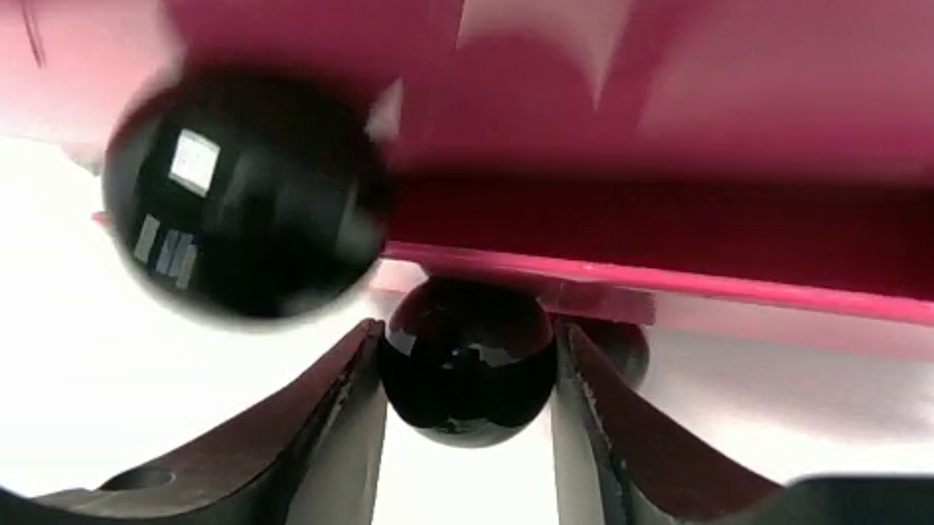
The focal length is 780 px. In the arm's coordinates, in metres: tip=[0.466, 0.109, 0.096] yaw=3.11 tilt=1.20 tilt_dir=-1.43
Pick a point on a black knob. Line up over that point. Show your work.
Black knob: at (247, 184)
Going straight down, the gripper lands at: (471, 342)
Offset right in the image ≈ 0.007 m (as if seen from straight overhead; perspective puts the point's pixel left of the landing spot)
Offset up in the image ≈ 0.005 m
Image right, in the arm's axes = (cos(yaw), sin(yaw)) = (cos(3.11), sin(3.11)) = (-1.000, 0.032)
Image up, in the arm's axes = (-sin(yaw), cos(yaw)) = (-0.032, -1.000)
Move = offset right × image right + offset up × image up = 0.007 × (-1.000, 0.032) + 0.005 × (-0.032, -1.000) = (-0.007, -0.005) m
Target = tip + move = (0.466, 0.109) + (-0.007, -0.005) = (0.459, 0.104) m
Distance to move = √((-0.007)² + (-0.005)²) = 0.009 m
Already lined up (within 0.02 m)? 0.009 < 0.02, so yes
